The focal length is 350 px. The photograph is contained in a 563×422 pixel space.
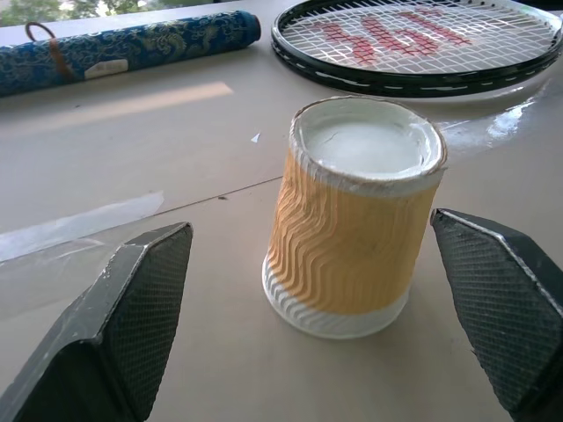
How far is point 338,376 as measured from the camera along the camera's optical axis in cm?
13.5

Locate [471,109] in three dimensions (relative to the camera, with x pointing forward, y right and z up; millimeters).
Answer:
(294, 163, 88)

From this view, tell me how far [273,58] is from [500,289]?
0.344m

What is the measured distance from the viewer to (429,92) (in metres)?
0.289

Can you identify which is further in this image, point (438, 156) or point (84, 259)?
point (84, 259)

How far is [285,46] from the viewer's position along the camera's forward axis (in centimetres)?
33.6

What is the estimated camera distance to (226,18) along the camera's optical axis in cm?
34.8

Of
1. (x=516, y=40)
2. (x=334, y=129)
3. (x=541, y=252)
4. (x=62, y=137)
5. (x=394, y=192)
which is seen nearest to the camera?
(x=541, y=252)

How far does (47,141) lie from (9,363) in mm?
174

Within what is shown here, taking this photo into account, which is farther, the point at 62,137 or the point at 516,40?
the point at 516,40

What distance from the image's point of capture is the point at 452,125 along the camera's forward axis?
27.7 cm

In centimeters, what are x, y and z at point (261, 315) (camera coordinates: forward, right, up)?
(15.4, -0.9, -4.6)

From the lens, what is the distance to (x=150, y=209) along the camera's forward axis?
0.672ft

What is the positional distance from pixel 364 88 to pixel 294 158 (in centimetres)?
20.8

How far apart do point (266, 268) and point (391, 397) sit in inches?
2.86

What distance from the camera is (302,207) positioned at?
121mm

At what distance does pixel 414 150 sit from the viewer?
0.398ft

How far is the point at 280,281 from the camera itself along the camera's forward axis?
0.148m

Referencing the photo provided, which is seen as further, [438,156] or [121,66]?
[121,66]

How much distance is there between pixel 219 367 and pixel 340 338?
5.1cm

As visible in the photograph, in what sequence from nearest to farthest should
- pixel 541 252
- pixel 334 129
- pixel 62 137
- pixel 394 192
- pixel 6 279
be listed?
pixel 541 252
pixel 394 192
pixel 334 129
pixel 6 279
pixel 62 137

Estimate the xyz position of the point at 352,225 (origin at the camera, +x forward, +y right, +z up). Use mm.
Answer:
(113, 23, -5)

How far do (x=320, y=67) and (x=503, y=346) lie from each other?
11.21 inches
